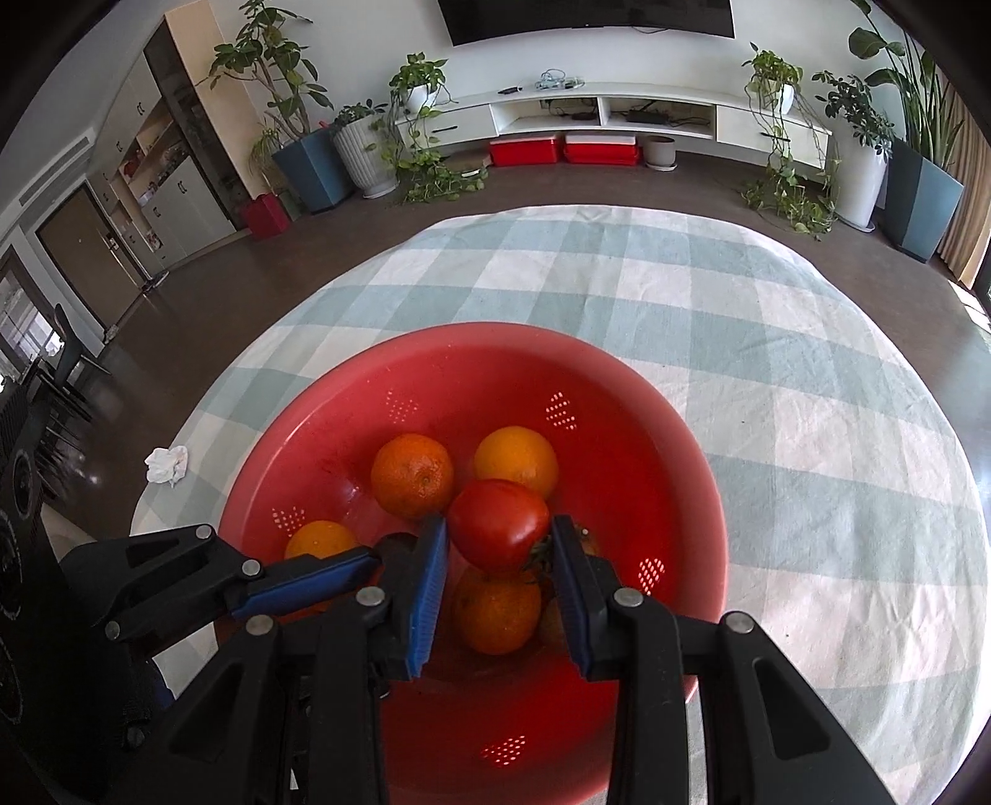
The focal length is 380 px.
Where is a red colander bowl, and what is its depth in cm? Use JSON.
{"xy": [693, 470], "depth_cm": 10.9}
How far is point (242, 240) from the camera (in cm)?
235.1
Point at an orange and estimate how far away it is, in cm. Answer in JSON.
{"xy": [495, 609], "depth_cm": 12.1}
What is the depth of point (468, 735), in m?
0.104
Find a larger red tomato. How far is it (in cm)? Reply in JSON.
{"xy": [498, 524], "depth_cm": 11.3}
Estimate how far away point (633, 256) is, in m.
0.264
